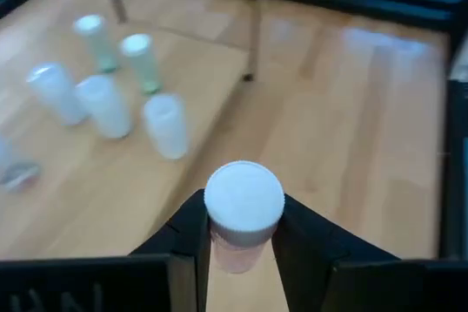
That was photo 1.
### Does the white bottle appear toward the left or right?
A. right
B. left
B

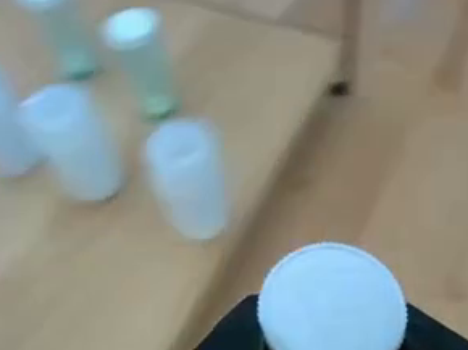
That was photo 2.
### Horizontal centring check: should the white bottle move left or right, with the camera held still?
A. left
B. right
B

